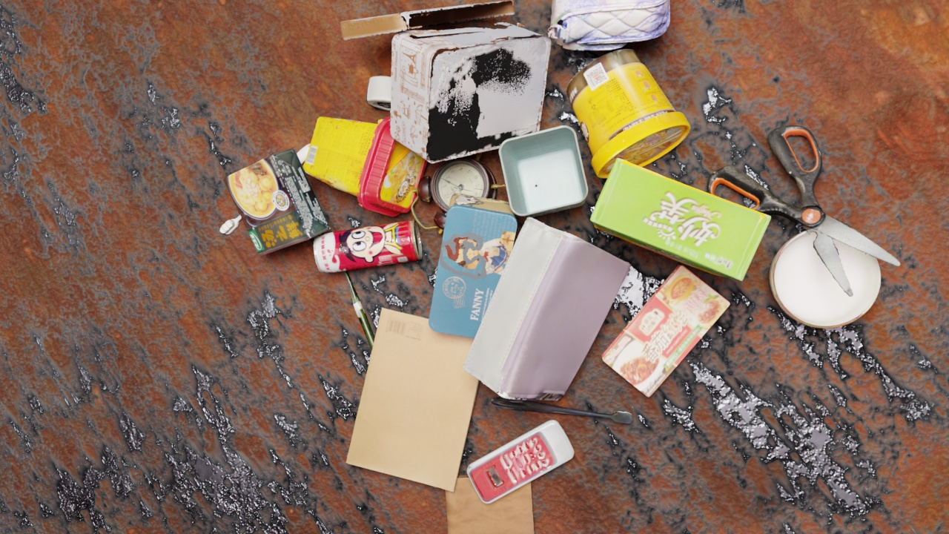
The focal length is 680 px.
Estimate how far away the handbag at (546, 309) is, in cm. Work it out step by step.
Edge pixels: (580, 238), (502, 397)
Actual size: about 21.1 cm
Apparent size = sqrt((580 - 502)^2 + (397 - 238)^2) = 177 px
Depth = focal length * actual size / apparent size = 680 * 21.1 / 177 = 81.1 cm
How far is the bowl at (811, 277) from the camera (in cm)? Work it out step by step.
Edge pixels: (769, 279), (881, 279)
Actual size: about 13.0 cm
Apparent size = 881 - 769 = 112 px
Depth = focal length * actual size / apparent size = 680 * 13.0 / 112 = 78.9 cm
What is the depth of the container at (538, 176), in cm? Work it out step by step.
Edge pixels: (535, 132), (553, 212)
Actual size: about 9.9 cm
Apparent size = sqrt((553 - 535)^2 + (212 - 132)^2) = 82 px
Depth = focal length * actual size / apparent size = 680 * 9.9 / 82 = 82.1 cm
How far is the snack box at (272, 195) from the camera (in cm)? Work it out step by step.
Edge pixels: (259, 160), (296, 244)
Actual size: about 11.9 cm
Apparent size = sqrt((296 - 259)^2 + (244 - 160)^2) = 92 px
Depth = focal length * actual size / apparent size = 680 * 11.9 / 92 = 88.0 cm
